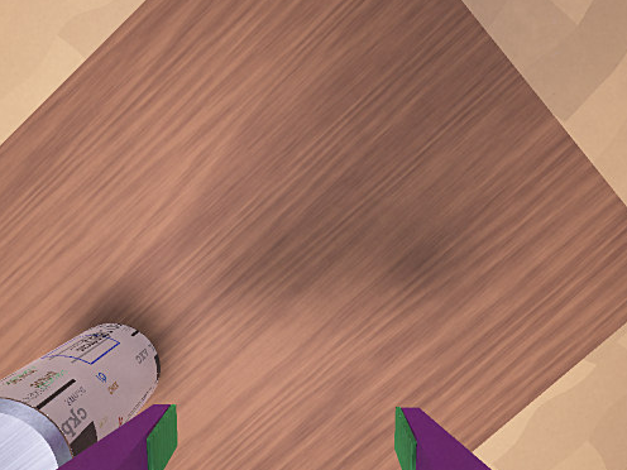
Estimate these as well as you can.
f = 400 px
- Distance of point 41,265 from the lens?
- 27.5 cm
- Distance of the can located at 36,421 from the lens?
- 16.1 cm
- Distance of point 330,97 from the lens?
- 27.8 cm
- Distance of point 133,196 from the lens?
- 27.5 cm
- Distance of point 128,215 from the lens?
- 27.6 cm
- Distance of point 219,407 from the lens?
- 28.7 cm
